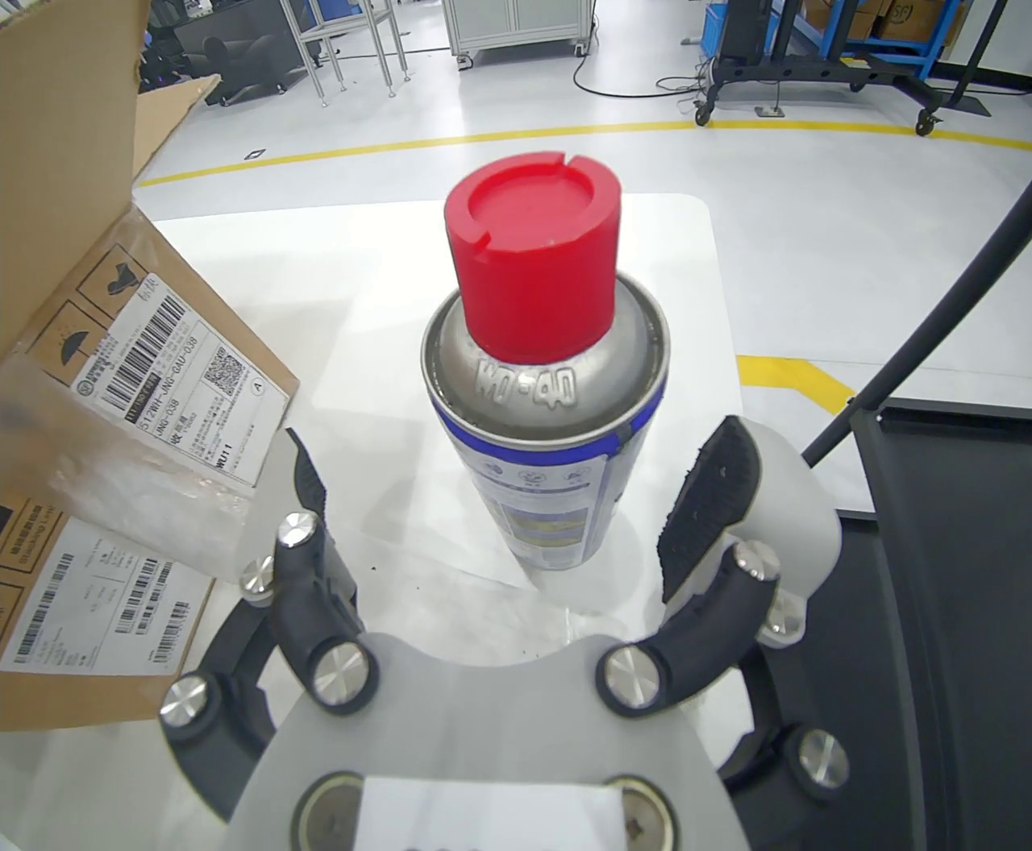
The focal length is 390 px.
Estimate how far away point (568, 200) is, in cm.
6.8
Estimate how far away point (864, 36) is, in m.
1.559
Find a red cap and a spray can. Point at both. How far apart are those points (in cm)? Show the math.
Red cap: pixel (532, 226), depth ~ 6.5 cm
Spray can: pixel (546, 359), depth ~ 7.8 cm
Offset in the image plane ~ 2.1 cm
Depth offset = 7.8 - 6.5 = 1.3 cm
Distance = sqrt(offset in the image plane**2 + depth offset**2) = sqrt(2.1**2 + 1.3**2) = 2.5 cm
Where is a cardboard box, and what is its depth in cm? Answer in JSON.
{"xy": [134, 379], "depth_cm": 18.6}
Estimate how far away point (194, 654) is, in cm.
21.8
